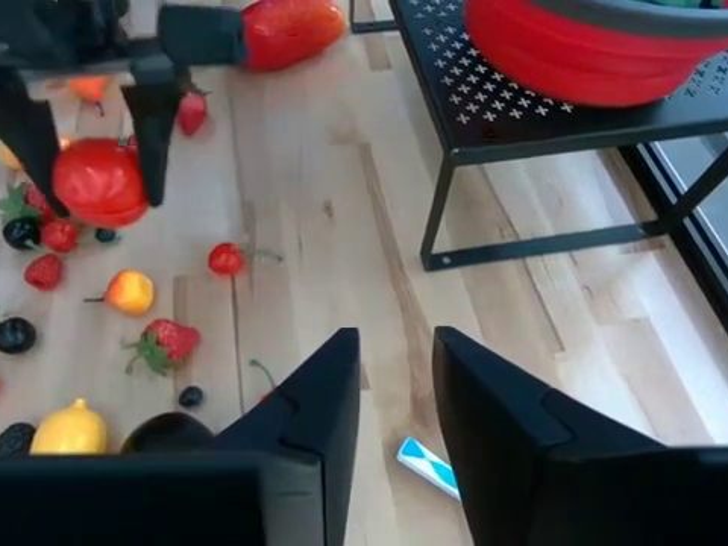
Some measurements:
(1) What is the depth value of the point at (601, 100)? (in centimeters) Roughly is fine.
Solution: Around 26cm
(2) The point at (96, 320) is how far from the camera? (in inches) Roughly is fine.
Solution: Around 14in
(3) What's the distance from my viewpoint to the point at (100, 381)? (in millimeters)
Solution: Around 328mm
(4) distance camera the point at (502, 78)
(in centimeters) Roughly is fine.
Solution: Around 30cm
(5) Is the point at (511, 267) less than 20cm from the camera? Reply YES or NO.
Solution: NO
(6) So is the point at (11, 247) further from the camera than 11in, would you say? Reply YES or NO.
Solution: YES
